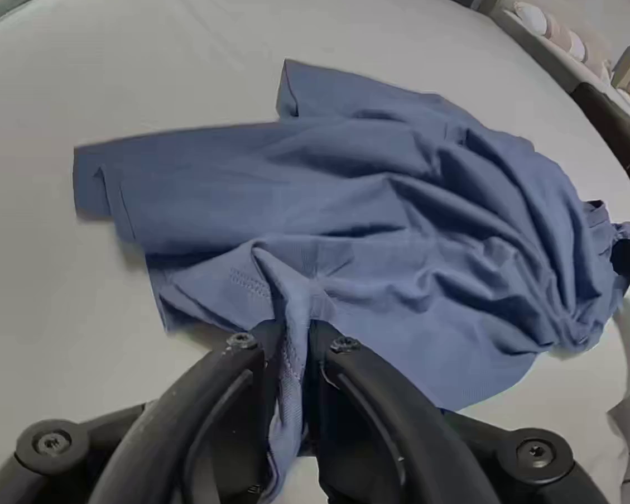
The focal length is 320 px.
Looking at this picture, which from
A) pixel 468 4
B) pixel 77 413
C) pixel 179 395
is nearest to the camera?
pixel 179 395

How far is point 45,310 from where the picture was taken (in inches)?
5.77

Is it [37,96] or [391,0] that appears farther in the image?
[391,0]

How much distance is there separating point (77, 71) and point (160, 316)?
0.294 metres

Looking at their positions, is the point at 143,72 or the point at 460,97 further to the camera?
the point at 460,97

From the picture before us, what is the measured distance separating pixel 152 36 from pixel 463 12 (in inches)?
48.23

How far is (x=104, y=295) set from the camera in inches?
6.50

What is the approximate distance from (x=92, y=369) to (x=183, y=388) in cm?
11.9

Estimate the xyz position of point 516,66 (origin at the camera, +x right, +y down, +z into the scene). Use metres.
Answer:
(0.592, -0.497, 0.682)

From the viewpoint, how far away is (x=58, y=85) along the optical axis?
0.224m

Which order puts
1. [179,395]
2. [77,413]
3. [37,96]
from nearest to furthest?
[179,395] → [77,413] → [37,96]

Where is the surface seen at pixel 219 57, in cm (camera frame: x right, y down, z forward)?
(-11.2, -22.3, 30.8)

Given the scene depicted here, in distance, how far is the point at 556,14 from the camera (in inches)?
73.29

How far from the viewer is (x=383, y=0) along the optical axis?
629 mm

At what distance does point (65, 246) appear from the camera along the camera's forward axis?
16.9cm

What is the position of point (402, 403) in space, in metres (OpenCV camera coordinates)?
(0.021, 0.038, 0.071)

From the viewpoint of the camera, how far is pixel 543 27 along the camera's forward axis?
1741 mm

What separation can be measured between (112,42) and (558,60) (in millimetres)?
2470

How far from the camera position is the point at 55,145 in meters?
0.197

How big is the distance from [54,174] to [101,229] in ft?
0.236

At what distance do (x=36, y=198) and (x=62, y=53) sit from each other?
0.229 m

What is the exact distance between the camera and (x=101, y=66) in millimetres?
253

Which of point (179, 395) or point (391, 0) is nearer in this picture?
point (179, 395)
